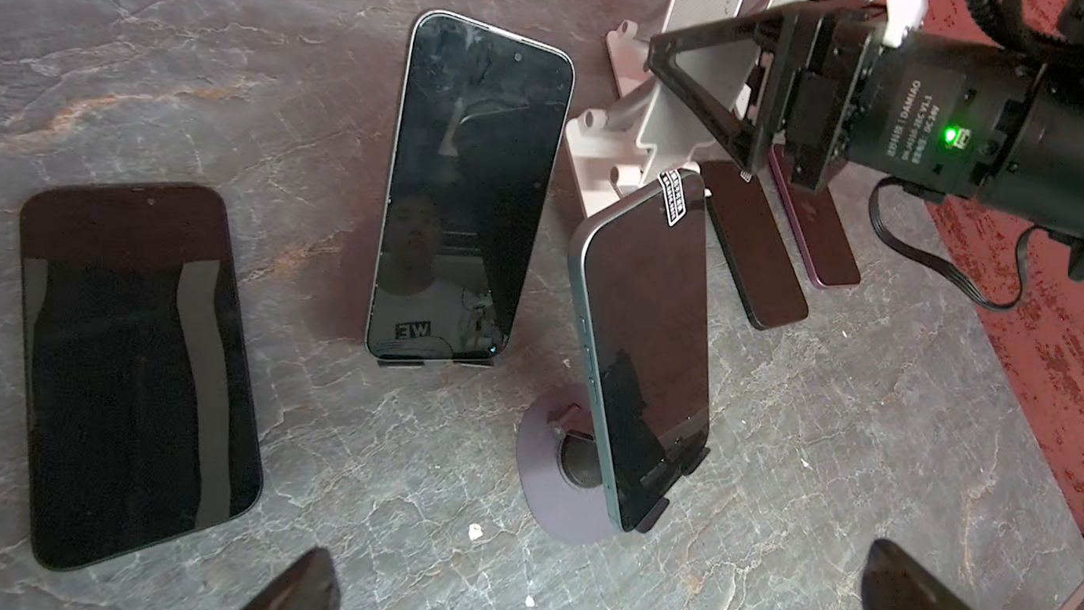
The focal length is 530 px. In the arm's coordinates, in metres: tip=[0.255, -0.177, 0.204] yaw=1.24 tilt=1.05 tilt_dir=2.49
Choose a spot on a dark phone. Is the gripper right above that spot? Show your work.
Dark phone: pixel (129, 366)
Spot straight below the gripper: (387, 585)
Offset right in the image ≈ -0.118 m
Offset up in the image ≈ 0.077 m
Image right, in the arm's axes = (cos(yaw), sin(yaw)) = (cos(1.24), sin(1.24)) = (0.325, 0.946)
Image up, in the arm's axes = (-sin(yaw), cos(yaw)) = (-0.946, 0.325)
Move = offset right * image right + offset up * image up = -0.118 * (0.325, 0.946) + 0.077 * (-0.946, 0.325) = (-0.111, -0.087) m
Target = tip + move = (0.255, -0.177) + (-0.111, -0.087) = (0.144, -0.264) m
Length of the move = sqrt((-0.111)^2 + (-0.087)^2) = 0.141 m
Lined up (within 0.02 m)? 0.141 >= 0.02, so no
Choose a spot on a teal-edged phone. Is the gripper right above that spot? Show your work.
Teal-edged phone: pixel (647, 359)
Spot straight below the gripper: (387, 585)
Offset right in the image ≈ 0.067 m
Offset up in the image ≈ 0.075 m
Image right, in the arm's axes = (cos(yaw), sin(yaw)) = (cos(1.24), sin(1.24)) = (0.325, 0.946)
Image up, in the arm's axes = (-sin(yaw), cos(yaw)) = (-0.946, 0.325)
Move = offset right * image right + offset up * image up = 0.067 * (0.325, 0.946) + 0.075 * (-0.946, 0.325) = (-0.049, 0.088) m
Target = tip + move = (0.255, -0.177) + (-0.049, 0.088) = (0.206, -0.089) m
Length of the move = sqrt((-0.049)^2 + 0.088^2) = 0.101 m
Lined up (within 0.02 m)? 0.101 >= 0.02, so no
